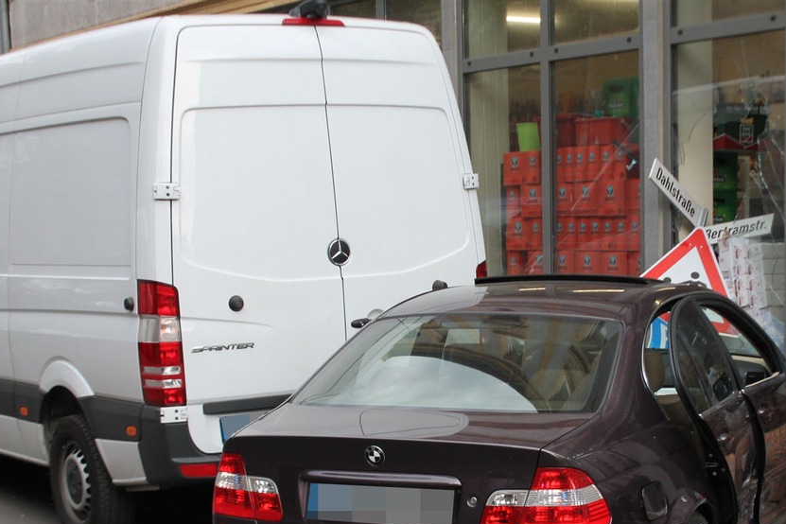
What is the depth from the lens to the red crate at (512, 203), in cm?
1217.2
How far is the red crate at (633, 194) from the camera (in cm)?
1098.4
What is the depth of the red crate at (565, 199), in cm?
1160.2
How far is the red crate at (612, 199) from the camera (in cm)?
1115.6
